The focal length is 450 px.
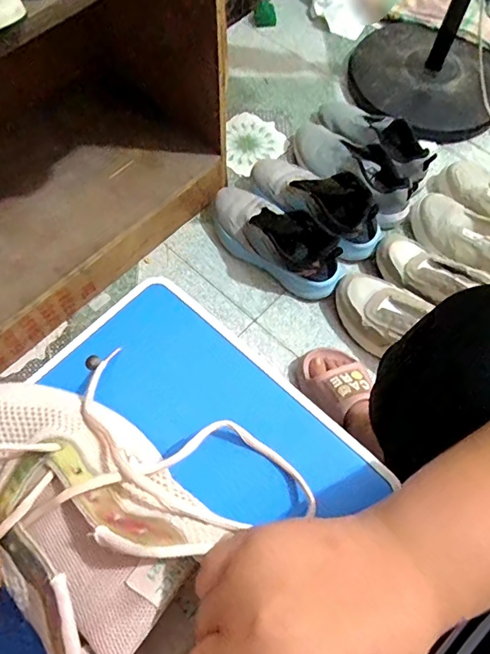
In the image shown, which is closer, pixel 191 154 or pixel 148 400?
pixel 148 400

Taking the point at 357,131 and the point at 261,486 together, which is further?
the point at 357,131

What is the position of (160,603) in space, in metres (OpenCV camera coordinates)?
(-0.041, 0.132, 0.217)

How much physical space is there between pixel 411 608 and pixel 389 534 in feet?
0.094

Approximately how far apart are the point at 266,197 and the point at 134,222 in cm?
25.9

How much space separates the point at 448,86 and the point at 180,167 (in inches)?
25.71

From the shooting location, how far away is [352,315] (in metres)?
0.776

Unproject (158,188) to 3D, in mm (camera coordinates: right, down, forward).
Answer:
(-156, -251, 821)

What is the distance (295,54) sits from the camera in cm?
112.3

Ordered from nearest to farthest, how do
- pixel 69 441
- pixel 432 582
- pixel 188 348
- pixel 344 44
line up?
pixel 432 582, pixel 69 441, pixel 188 348, pixel 344 44

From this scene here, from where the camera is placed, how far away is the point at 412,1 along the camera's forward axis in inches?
44.97

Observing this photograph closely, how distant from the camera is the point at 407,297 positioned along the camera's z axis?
2.474 ft

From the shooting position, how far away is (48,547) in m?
0.228

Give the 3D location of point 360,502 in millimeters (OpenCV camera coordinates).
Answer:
(72, 110, 283)

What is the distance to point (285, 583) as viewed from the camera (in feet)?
0.586

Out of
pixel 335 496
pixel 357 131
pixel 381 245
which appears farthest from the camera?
pixel 357 131

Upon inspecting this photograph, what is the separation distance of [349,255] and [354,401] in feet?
1.012

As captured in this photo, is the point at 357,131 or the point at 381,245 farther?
the point at 357,131

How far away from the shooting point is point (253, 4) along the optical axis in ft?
3.788

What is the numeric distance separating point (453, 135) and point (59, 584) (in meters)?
1.102

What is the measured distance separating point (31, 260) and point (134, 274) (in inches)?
6.92

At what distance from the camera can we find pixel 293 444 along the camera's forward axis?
301mm

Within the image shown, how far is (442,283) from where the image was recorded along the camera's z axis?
0.740m
